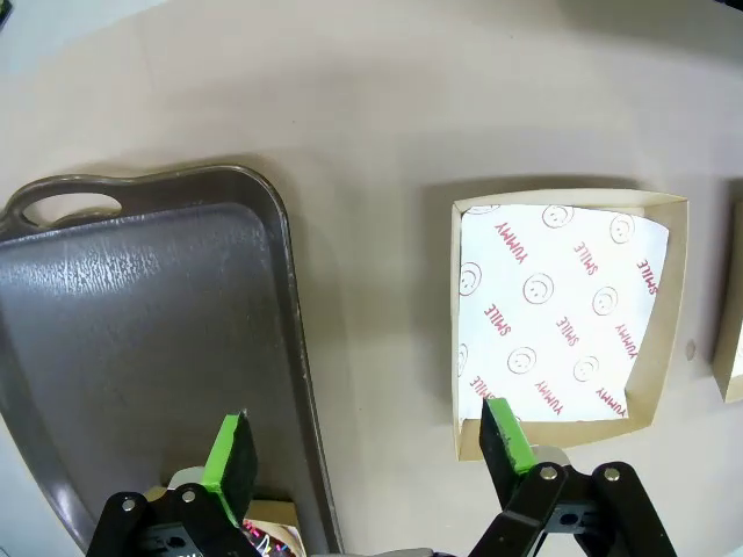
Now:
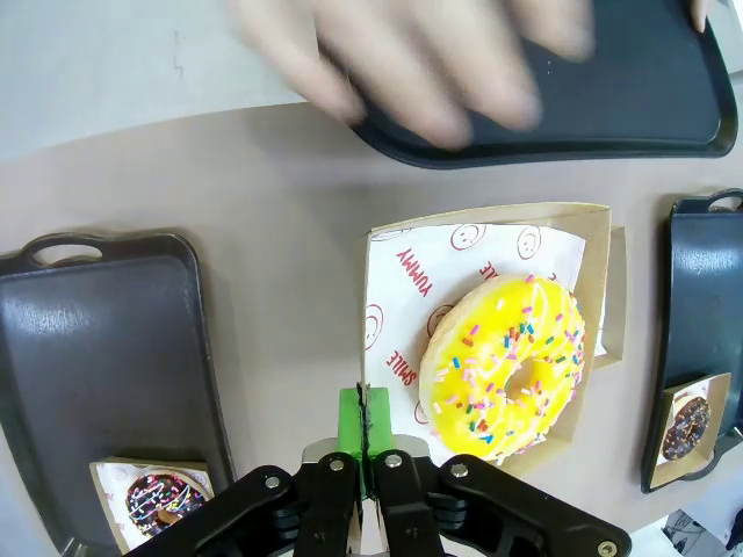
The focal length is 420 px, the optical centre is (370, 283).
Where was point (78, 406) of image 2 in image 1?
[110, 419]
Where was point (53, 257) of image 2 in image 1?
[54, 212]
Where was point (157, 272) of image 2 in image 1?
[214, 227]
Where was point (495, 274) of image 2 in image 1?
moved
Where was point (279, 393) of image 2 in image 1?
[410, 410]
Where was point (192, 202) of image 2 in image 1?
[270, 110]
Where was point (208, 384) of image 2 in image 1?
[300, 398]
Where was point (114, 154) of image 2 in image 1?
[139, 48]
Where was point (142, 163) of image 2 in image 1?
[183, 54]
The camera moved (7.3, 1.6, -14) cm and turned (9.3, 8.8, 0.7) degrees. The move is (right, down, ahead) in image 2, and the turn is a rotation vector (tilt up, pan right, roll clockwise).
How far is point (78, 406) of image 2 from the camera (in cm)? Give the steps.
In image 1: (110, 419)
Lens distortion: too large to triangulate
Depth ≈ 34.9 cm
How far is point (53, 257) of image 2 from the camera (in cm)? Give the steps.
In image 1: (54, 212)
Lens distortion: too large to triangulate
Depth ≈ 32.8 cm
